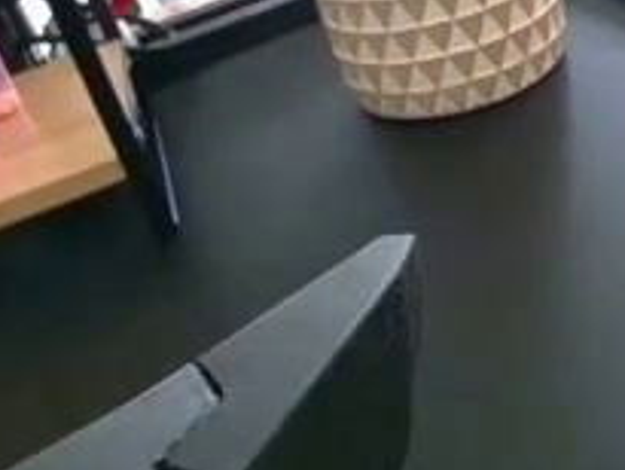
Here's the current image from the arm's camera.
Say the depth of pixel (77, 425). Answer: 15.9 inches.
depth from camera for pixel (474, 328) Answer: The depth is 14.4 inches.
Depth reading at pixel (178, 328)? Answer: The depth is 17.3 inches.
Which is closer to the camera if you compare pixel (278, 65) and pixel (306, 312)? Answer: The nearer one is pixel (306, 312).
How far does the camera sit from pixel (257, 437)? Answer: Roughly 2.7 inches.
